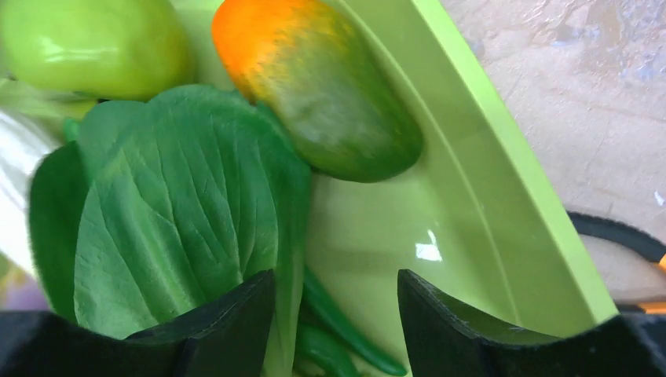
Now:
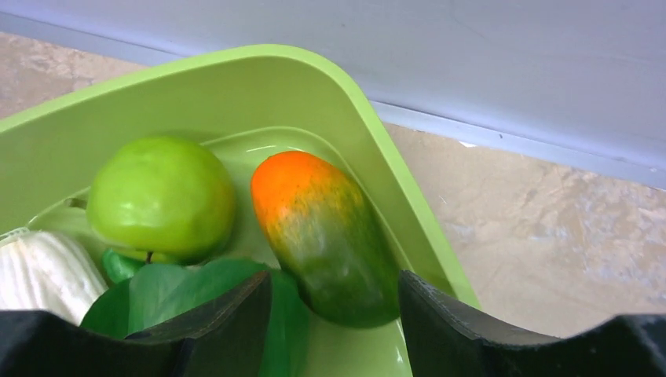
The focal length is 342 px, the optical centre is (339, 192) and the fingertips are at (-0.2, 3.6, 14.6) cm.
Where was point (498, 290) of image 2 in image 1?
[515, 111]
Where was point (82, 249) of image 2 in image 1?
[40, 124]
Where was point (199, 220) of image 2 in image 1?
[139, 45]
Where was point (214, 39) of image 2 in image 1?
out of view
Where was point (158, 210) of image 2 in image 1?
[81, 36]
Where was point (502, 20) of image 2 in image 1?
out of view
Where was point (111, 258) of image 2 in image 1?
[70, 125]
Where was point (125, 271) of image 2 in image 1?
[77, 130]
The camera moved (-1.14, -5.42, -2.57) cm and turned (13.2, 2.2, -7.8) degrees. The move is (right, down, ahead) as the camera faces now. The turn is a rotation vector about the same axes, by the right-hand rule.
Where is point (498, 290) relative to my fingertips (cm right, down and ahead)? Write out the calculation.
Same point in image 1: (515, 111)
Lens distortion: small
Without the rotation = (515, 111) rotated by (-13.2, -2.2, 7.8) degrees = (499, 214)
Parallax in y = 214 - 290 = -76 px
Pixels from centre = 214 - 192 = 22 px
Depth = (focal length × move down - pixels from centre × move ahead) / parallax = (342 × (-5.42) - 22 × (-2.57)) / (-76) = (-1853.64 - (-56.54)) / (-76) = -1797.1 / (-76) = 23.6 cm
Right of the camera = (x - centre x) × depth / focal length = (498 - 339) × 23.6 / 342 = 11.0 cm
Down from the camera = (y - centre y) × depth / focal length = (290 - 192) × 23.6 / 342 = 6.8 cm
Offset = (right, down, depth) - fingertips = (11.0, 6.8, 23.6) - (-0.2, 3.6, 14.6) = (11.2, 3.2, 9.0) cm
Between the fingers? no
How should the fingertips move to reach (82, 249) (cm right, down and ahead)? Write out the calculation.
Same point in image 1: (40, 124)
Lens distortion: small
Without the rotation = (40, 124) rotated by (-13.2, -2.2, 7.8) degrees = (33, 162)
Parallax in y = 162 - 249 = -87 px
Pixels from centre = 162 - 192 = -30 px
Depth = (focal length × move down - pixels from centre × move ahead) / parallax = (342 × (-5.42) - (-30) × (-2.57)) / (-87) = (-1853.64 - 77.1) / (-87) = -1930.74 / (-87) = 22.2 cm
Right of the camera ≈ -16.9 cm
Down from the camera ≈ 3.7 cm
Offset = (right, down, depth) - fingertips = (-16.9, 3.7, 22.2) - (-0.2, 3.6, 14.6) = (-16.7, 0.1, 7.6) cm
Between the fingers? no
